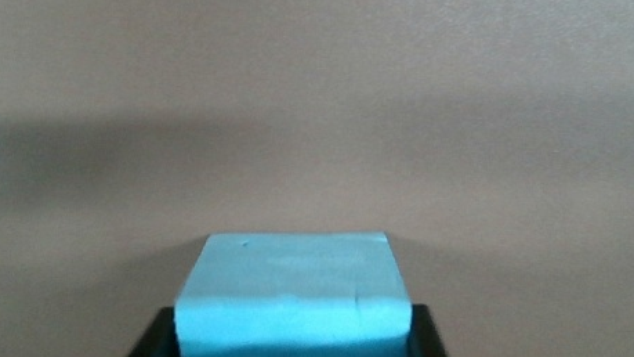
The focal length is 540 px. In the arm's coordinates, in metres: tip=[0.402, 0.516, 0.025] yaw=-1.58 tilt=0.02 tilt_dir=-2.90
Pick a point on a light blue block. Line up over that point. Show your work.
Light blue block: pixel (294, 321)
Where the gripper would land: (295, 324)
Offset right in the picture ≈ 0.002 m
Offset up in the picture ≈ 0.016 m
Picture right, in the arm's axes = (cos(yaw), sin(yaw)) = (cos(-1.58), sin(-1.58)) = (-0.009, -1.000)
Picture up, in the arm's axes = (-sin(yaw), cos(yaw)) = (1.000, -0.009)
Move = offset right * picture right + offset up * picture up = 0.002 * (-0.009, -1.000) + 0.016 * (1.000, -0.009) = (0.016, -0.002) m
Target = tip + move = (0.402, 0.516) + (0.016, -0.002) = (0.418, 0.514) m
Length of the move = sqrt(0.016^2 + (-0.002)^2) = 0.016 m
Lined up to begin with (within 0.02 m)? 0.016 < 0.02, so yes
